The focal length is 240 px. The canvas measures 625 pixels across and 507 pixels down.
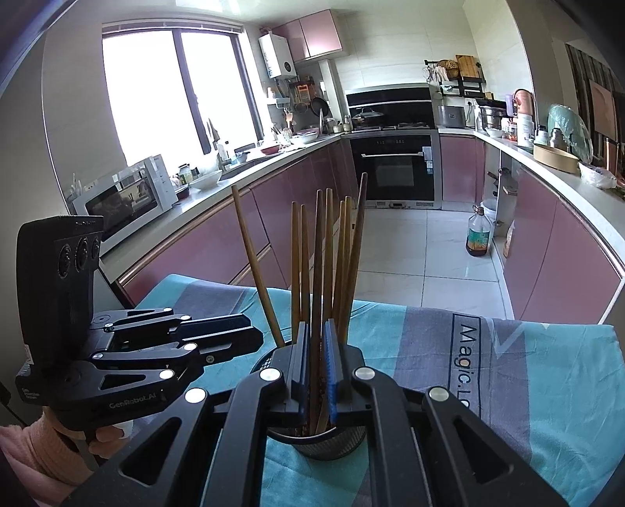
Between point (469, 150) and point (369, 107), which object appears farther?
point (369, 107)

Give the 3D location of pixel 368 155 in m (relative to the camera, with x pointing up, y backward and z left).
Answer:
(1.055, -1.991, -0.501)

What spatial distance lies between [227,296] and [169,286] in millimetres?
203

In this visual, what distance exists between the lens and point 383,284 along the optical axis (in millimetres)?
1445

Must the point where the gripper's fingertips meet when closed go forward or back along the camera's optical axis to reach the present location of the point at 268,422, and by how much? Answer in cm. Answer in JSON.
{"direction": "back", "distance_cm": 6.2}

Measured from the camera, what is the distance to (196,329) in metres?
0.148

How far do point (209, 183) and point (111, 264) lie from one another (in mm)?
673

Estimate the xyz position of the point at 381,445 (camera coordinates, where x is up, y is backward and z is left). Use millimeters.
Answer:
(-45, -48, -17)

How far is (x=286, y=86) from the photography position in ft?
6.530

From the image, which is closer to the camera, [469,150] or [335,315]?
[335,315]

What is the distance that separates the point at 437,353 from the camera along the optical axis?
0.780 feet

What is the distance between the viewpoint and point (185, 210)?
772 millimetres

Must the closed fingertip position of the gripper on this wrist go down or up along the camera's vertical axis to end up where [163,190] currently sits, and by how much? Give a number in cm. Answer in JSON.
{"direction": "up", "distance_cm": 37.5}

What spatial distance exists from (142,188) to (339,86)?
241.9cm

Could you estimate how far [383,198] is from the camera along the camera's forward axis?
2.243m

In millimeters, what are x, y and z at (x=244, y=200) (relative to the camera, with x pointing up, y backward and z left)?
(318, -1026, 315)

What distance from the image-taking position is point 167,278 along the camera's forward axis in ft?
1.716

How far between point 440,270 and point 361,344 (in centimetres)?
136.9

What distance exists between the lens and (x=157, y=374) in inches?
3.43

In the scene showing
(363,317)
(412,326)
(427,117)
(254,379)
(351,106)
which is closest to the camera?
(254,379)

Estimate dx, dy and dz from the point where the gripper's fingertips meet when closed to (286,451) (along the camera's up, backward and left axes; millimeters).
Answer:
(-147, -61, 28)

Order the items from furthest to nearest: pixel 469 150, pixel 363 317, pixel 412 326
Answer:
pixel 469 150
pixel 363 317
pixel 412 326

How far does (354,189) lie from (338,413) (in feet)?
7.895

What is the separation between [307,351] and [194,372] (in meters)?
0.066

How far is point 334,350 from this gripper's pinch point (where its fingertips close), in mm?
36

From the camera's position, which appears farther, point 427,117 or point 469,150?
point 427,117

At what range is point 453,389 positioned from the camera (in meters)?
0.196
